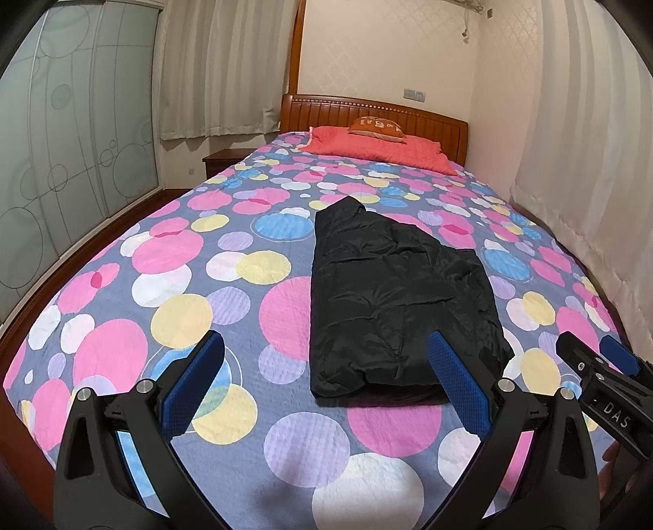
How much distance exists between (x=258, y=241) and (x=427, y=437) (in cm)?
46.5

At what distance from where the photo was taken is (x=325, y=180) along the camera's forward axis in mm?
926

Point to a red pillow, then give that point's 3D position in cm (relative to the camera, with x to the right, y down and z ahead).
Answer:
[379, 148], at (30.6, -67.5, 134.4)

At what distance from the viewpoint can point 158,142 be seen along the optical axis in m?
1.824

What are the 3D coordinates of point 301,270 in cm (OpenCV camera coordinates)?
(-4.7, 1.1, 45.8)

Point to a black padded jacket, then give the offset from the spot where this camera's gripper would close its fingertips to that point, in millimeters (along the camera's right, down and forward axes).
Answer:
(391, 294), offset (75, 0, 155)

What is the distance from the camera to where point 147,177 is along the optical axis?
6.098 feet

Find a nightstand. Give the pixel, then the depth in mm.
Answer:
[222,159], 1605 mm

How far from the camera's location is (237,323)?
1.112ft

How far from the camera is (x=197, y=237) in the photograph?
1.667 feet

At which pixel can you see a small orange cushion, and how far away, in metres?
(377, 124), 1.360 metres

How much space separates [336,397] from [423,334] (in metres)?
0.123

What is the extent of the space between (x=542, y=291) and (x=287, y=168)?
1.038m

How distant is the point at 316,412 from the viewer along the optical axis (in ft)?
0.803

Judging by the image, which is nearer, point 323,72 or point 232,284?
point 232,284

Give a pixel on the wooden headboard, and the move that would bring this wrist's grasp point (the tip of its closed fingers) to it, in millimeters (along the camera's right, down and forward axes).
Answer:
(408, 114), offset (603, -1145, 1431)

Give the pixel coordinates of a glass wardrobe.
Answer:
(61,162)

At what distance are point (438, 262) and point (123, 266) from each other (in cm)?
58.3

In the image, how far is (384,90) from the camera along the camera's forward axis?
1532 millimetres

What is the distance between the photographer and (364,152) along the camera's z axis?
133.7 centimetres

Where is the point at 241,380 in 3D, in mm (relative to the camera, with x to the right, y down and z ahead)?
(-103, 141, 268)

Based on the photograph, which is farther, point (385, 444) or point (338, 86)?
point (338, 86)

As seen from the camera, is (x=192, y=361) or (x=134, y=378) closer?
(x=192, y=361)
